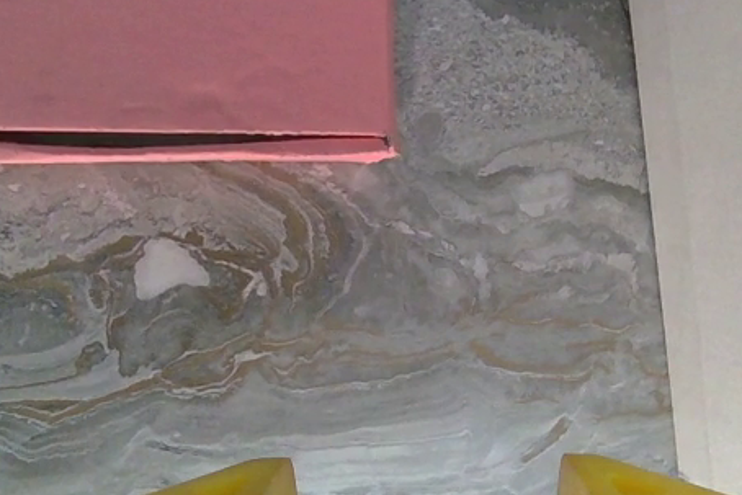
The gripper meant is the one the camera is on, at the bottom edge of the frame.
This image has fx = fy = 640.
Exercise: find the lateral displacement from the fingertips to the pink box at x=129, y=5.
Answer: Maybe 7.6 cm left.
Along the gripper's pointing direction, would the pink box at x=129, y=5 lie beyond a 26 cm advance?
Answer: No
